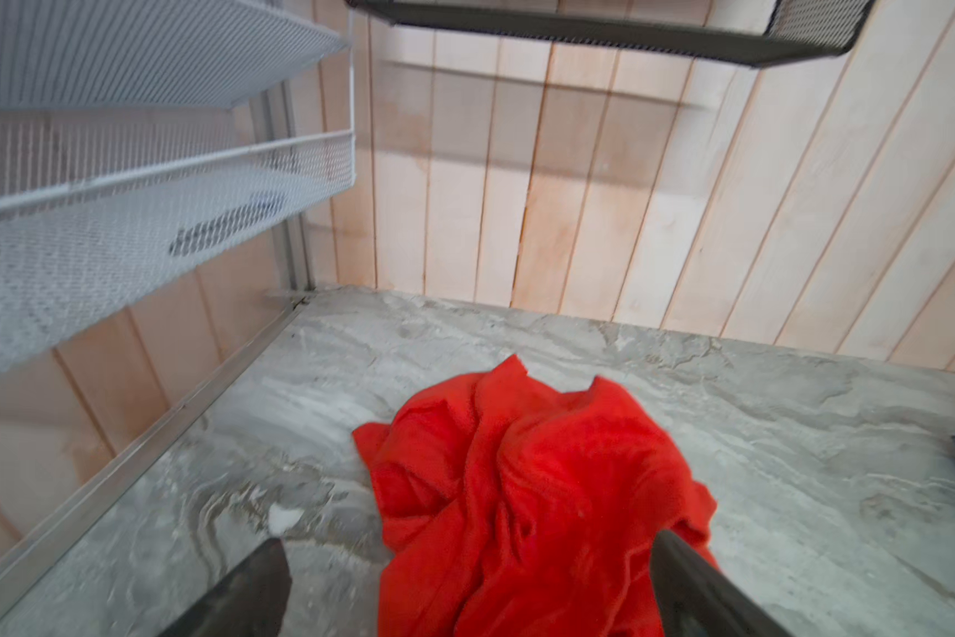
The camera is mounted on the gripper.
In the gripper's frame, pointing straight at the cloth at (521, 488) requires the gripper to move down.
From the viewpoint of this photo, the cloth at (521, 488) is 16.8 centimeters away.
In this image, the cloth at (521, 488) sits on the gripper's right.
